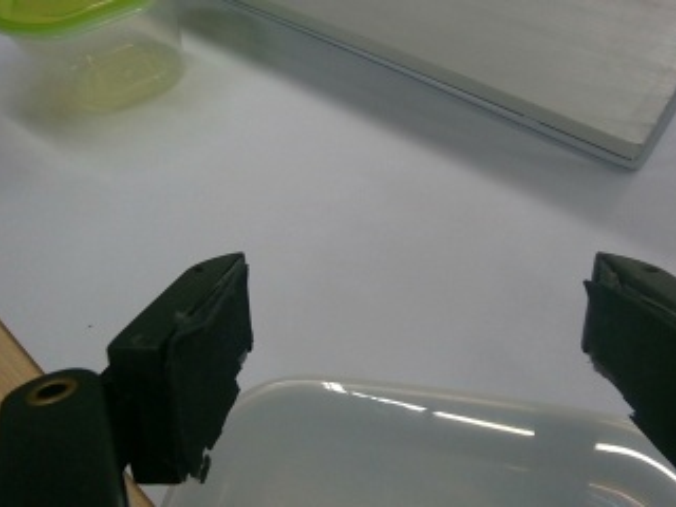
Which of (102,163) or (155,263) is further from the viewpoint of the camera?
(102,163)

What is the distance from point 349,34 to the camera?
0.289 metres

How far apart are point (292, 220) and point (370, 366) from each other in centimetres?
8.5

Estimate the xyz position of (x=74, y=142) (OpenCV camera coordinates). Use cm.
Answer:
(-15.3, -6.5, 28.2)

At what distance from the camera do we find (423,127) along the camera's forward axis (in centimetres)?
25.6

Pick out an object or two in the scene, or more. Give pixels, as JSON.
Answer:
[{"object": "clear white lidded container", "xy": [427, 455]}, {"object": "lime-green lid", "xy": [47, 11]}]

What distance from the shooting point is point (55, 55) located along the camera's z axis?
0.334 m

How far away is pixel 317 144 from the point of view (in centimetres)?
25.8

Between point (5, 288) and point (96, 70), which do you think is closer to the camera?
point (5, 288)

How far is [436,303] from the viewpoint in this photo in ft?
0.644

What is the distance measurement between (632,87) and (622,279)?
21.2cm

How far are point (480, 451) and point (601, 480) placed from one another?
0.042 m

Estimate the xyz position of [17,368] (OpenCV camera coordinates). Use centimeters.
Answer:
(-14.9, 5.4, 22.7)

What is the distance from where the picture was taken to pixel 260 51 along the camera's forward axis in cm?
31.3

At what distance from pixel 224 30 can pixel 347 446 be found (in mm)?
294

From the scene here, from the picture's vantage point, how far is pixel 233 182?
9.82 inches

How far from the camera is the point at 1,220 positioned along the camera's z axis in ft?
0.830

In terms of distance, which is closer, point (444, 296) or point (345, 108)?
point (444, 296)
